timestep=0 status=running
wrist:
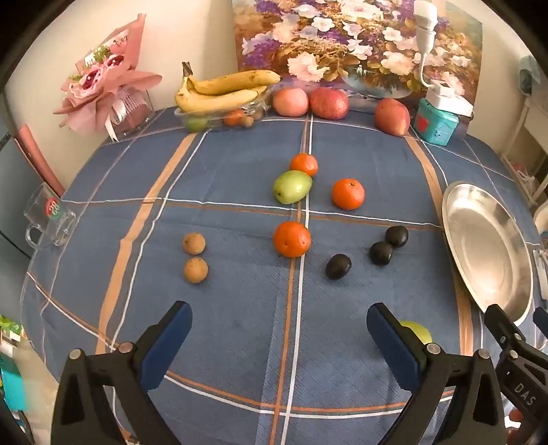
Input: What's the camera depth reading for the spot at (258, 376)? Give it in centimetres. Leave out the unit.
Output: 15.7
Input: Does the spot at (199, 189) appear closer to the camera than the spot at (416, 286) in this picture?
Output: Nope
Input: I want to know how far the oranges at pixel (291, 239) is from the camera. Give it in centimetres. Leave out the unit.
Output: 19.7
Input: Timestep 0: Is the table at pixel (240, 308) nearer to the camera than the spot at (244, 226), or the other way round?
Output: table at pixel (240, 308)
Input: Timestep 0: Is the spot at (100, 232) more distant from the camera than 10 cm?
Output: Yep
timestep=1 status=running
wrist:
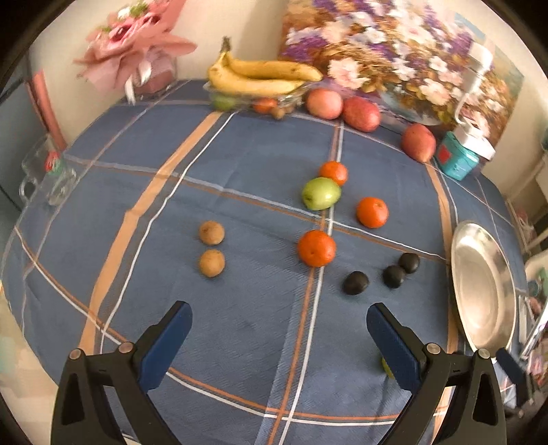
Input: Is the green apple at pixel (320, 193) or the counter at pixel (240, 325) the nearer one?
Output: counter
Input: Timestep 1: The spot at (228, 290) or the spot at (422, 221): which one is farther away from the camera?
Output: spot at (422, 221)
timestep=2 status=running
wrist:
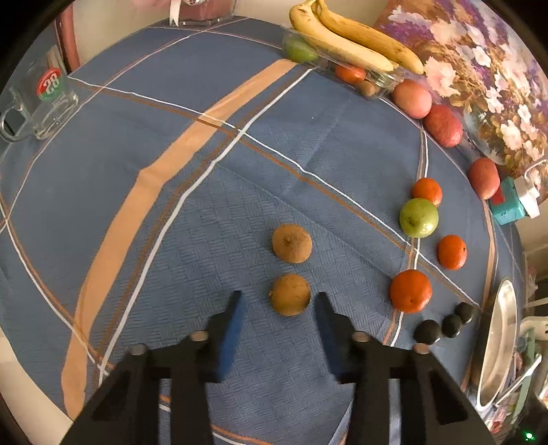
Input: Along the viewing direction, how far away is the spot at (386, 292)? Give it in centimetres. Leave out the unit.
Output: 15.6
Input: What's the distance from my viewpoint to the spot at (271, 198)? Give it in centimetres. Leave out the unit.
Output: 15.3
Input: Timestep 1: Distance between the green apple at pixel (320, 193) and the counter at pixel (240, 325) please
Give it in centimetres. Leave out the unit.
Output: 15.8
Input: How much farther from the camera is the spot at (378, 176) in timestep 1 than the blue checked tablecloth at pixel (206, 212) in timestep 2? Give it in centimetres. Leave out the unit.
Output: 15.0
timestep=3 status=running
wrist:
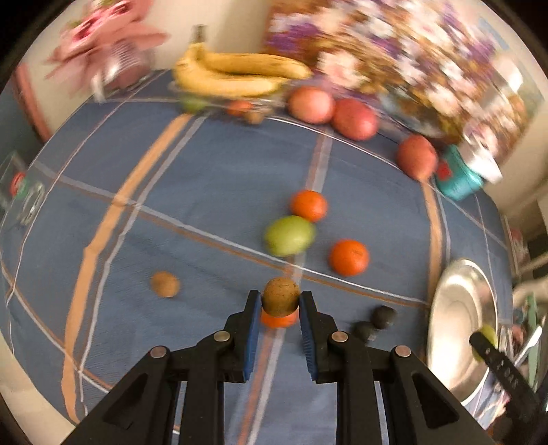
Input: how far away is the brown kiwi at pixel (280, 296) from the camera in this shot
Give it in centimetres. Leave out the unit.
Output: 12.1
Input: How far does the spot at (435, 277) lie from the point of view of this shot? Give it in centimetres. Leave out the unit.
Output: 23.8
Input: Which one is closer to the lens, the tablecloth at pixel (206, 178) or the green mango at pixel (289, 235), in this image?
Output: green mango
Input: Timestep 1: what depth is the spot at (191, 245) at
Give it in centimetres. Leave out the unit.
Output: 21.1
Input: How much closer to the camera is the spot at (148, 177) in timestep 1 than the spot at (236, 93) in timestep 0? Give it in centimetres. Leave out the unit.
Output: 6.1
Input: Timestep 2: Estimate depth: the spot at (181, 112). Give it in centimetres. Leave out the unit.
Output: 15.7
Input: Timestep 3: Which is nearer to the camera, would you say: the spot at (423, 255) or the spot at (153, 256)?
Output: spot at (153, 256)
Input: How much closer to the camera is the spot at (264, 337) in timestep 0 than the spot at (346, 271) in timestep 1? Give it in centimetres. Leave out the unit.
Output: 3.8
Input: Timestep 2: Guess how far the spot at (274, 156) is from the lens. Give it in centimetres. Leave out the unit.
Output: 16.4
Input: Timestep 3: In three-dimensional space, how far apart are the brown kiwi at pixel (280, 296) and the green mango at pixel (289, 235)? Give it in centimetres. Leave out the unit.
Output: 8.3
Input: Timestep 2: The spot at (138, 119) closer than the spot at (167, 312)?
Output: Nope
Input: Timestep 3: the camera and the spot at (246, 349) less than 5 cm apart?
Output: Nope
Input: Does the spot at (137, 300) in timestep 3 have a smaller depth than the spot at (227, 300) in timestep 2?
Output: Nope
